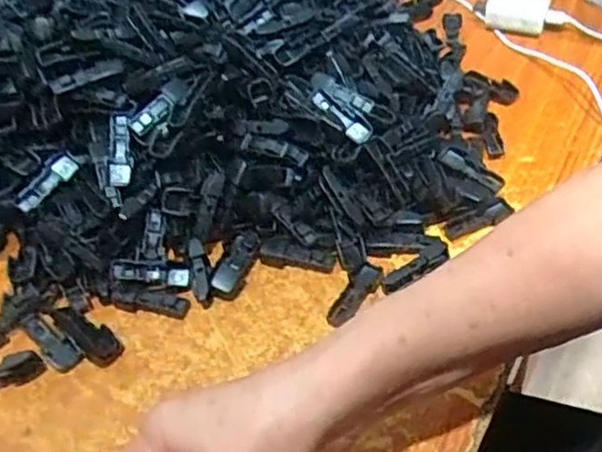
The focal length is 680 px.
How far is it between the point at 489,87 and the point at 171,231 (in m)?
0.282

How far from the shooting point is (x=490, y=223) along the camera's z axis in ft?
1.513

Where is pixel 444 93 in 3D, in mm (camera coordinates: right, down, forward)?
(109, -101, 513)

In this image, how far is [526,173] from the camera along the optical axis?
493mm

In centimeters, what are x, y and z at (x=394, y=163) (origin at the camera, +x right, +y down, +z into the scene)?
(6.6, -4.4, 47.2)

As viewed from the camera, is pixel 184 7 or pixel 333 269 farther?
pixel 184 7

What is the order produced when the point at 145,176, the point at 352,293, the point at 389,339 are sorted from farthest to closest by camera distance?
1. the point at 145,176
2. the point at 352,293
3. the point at 389,339

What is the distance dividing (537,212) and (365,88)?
22.3 cm

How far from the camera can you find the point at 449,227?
1.517 feet

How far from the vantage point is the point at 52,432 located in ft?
1.327

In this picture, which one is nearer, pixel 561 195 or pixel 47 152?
pixel 561 195

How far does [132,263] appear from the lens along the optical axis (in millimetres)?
461

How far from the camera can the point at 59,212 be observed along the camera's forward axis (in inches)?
19.30

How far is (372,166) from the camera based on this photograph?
1.544 ft

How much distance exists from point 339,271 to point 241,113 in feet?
0.437

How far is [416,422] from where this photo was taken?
1.212 ft

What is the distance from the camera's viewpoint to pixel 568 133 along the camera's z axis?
0.519 m

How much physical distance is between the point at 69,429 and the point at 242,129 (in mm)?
219

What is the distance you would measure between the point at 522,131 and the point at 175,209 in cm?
27.2

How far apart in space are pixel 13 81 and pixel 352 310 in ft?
0.936

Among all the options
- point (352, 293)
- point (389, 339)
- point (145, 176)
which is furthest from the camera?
point (145, 176)

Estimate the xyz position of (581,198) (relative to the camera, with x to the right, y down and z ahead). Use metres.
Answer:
(0.135, -0.013, 0.318)

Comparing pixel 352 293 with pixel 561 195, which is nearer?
pixel 561 195
